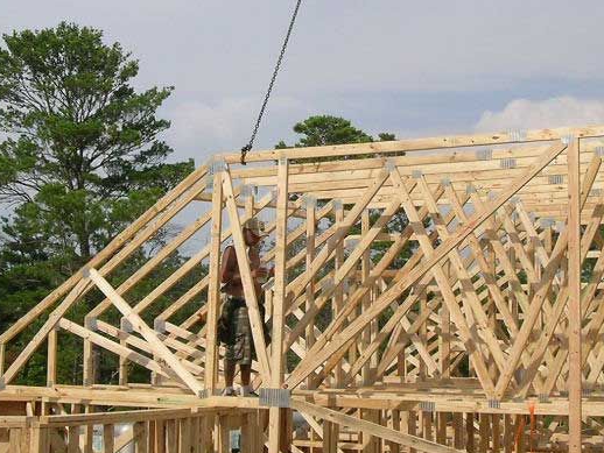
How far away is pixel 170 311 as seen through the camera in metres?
14.5

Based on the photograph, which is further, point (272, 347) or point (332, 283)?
point (332, 283)

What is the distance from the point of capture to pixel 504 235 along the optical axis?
15019 millimetres

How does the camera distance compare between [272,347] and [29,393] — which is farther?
[29,393]

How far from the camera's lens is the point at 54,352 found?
1407 cm

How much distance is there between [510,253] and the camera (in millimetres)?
16492

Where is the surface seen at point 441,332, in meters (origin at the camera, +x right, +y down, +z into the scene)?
(1.91, 1.45, 15.82)

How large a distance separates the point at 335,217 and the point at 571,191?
19.7 ft

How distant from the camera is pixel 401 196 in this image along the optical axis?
1223 centimetres

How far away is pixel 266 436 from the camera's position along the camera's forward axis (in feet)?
39.0

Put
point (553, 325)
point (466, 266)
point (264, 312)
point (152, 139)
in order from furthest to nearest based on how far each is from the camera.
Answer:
point (152, 139) → point (466, 266) → point (264, 312) → point (553, 325)

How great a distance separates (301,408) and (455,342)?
22.5 feet

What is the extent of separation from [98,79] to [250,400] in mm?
26401

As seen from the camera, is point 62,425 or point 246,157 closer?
point 62,425

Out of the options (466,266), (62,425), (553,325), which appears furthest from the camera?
(466,266)

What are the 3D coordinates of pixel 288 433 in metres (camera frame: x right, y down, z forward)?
(-0.14, 2.12, 11.92)

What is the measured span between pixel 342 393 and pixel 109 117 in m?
25.6

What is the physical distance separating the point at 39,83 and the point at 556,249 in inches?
1153

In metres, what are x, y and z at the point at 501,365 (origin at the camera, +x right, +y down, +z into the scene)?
(1.84, 1.27, 10.65)

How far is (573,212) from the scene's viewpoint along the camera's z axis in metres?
9.36

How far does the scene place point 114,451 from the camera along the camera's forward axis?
8970 millimetres

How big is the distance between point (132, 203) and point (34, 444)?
82.4ft

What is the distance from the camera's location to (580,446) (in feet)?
30.0
